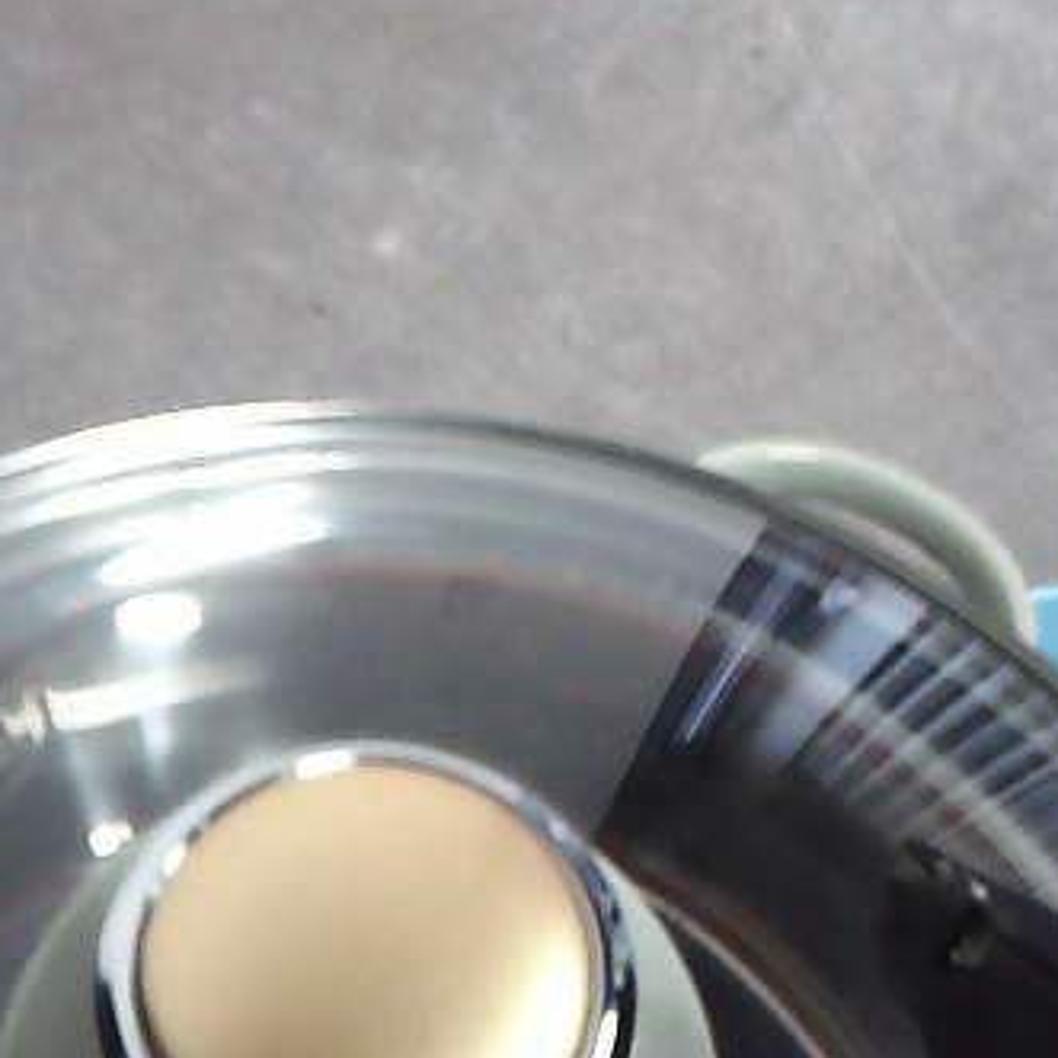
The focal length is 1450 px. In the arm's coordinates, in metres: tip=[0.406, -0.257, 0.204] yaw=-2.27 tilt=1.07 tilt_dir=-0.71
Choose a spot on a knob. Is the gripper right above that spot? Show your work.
Knob: at (369, 1021)
Where the gripper would land: (406, 896)
Error right in the picture ≈ -0.003 m
Error up in the picture ≈ -0.015 m
Picture right, in the arm's axes = (cos(yaw), sin(yaw)) = (cos(-2.27), sin(-2.27)) = (-0.644, -0.765)
Picture up, in the arm's axes = (-sin(yaw), cos(yaw)) = (0.765, -0.644)
Move = error right * picture right + error up * picture up = -0.003 * (-0.644, -0.765) + (-0.015) * (0.765, -0.644) = (-0.010, 0.012) m
New position = tip + move = (0.406, -0.257) + (-0.010, 0.012) = (0.396, -0.245) m
Distance to move = sqrt((-0.010)^2 + 0.012^2) = 0.016 m
Lined up (within 0.02 m)? 0.016 < 0.02, so yes
